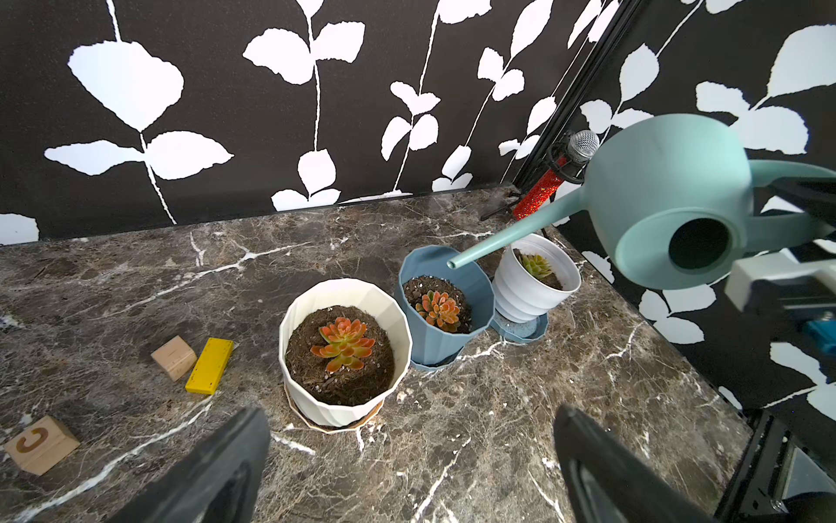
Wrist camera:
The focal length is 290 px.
[request] how much further forward from the fingertips to the yellow block at column 209, row 366
Use centimetres. Tell me briefly.
[reply] Estimated 19.2 cm.
[request] The small white pot at column 530, row 294 — how far ahead of the fingertips along the approach axis? Use centimetres. Tell me briefly.
[reply] Roughly 33.3 cm.
[request] The mint-green watering can at column 656, row 181: lateral and vertical shift needed to align the TCP? Use centimetres. Answer in a sentence.
[reply] Translate 21.8 cm to the right and 2.5 cm up.
[request] Along the approach direction, how far must the gripper still advance to reach the orange succulent at column 438, row 308? Use centimetres. Tell me briefly.
[reply] About 25.9 cm along the axis.
[request] Give me the fingertip distance to the blue pot at column 475, row 280. Use centimetres. Tell me briefly.
[reply] Something like 35.5 cm.
[request] From this vantage point, how far off is the mint-green watering can at column 656, row 181? Use centimetres. Tell me briefly.
[reply] 25.9 cm, roughly.
[request] Compared with the jaws, is the small white pot at column 530, row 294 on the left or the right? Answer in a sentence.
[reply] It's right for the small white pot at column 530, row 294.
